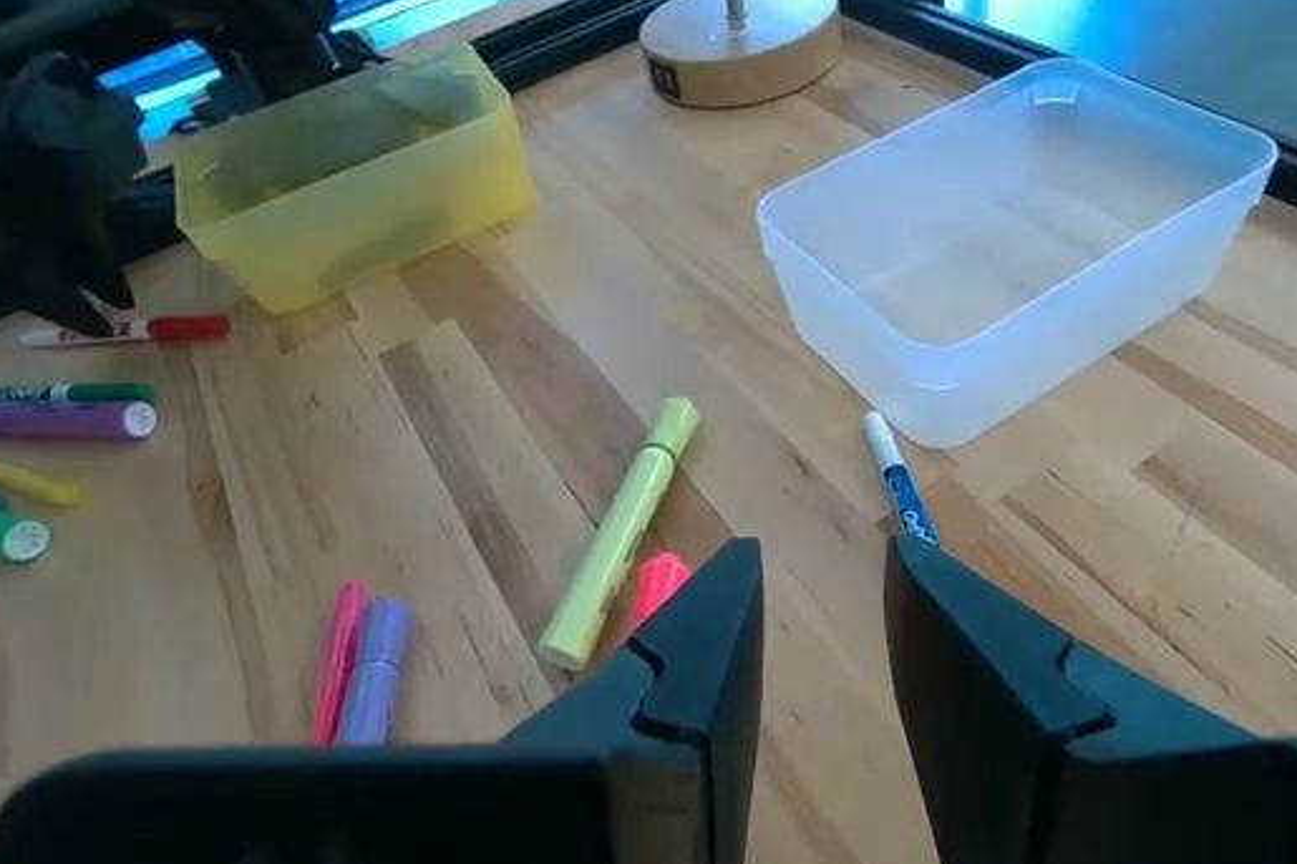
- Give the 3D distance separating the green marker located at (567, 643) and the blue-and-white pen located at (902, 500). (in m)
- Roughly 0.133 m
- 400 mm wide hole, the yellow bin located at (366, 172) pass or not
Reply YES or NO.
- YES
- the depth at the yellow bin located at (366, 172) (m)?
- Roughly 0.435 m
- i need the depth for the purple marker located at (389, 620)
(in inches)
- Roughly 11.9 in
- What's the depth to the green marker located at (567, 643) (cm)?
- Roughly 28.2 cm
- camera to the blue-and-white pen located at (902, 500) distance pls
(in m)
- Roughly 0.308 m
